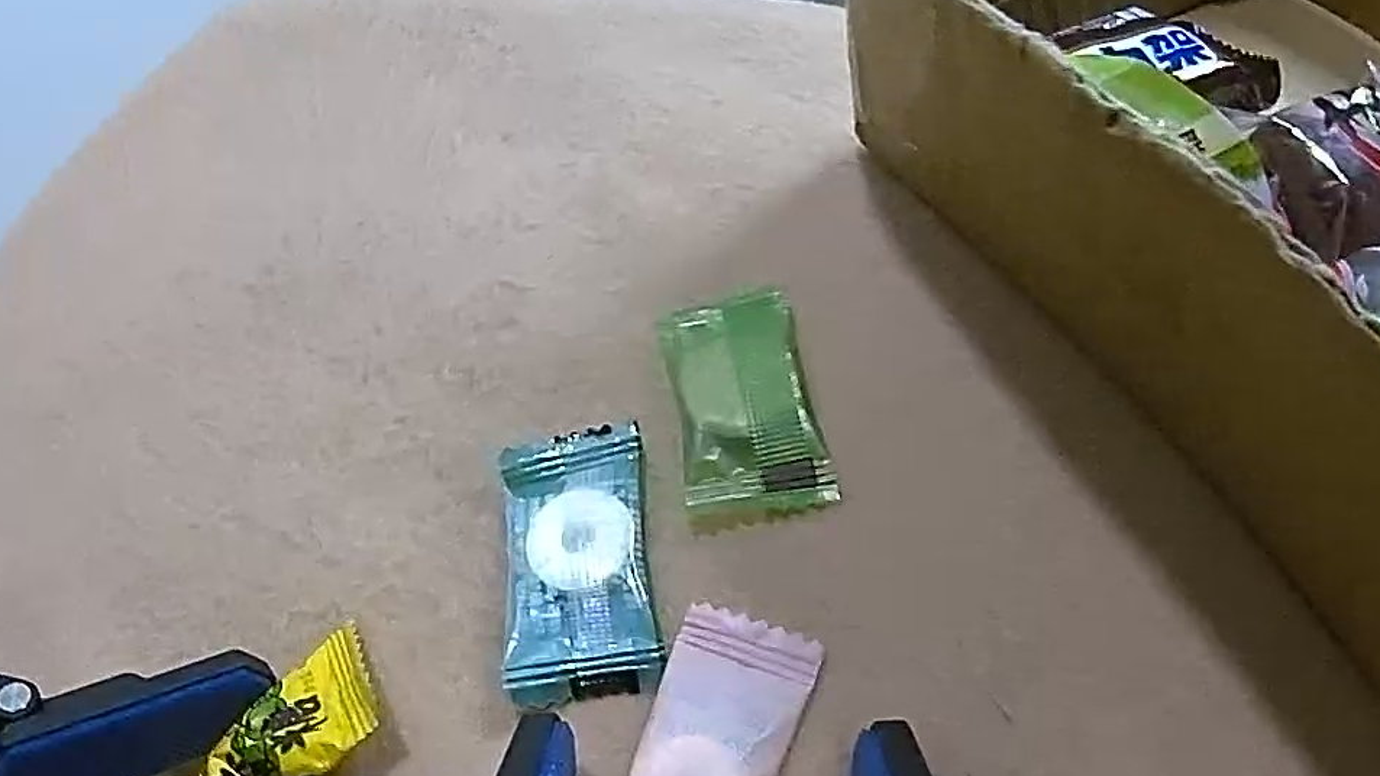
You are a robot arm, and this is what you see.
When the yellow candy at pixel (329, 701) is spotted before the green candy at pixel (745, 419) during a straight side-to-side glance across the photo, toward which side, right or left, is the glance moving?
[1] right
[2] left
1
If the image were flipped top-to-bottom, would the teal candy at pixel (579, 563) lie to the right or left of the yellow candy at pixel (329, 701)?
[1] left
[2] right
2
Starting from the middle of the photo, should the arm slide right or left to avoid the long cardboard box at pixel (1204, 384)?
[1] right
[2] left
2
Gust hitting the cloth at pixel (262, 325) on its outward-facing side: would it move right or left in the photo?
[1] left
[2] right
2
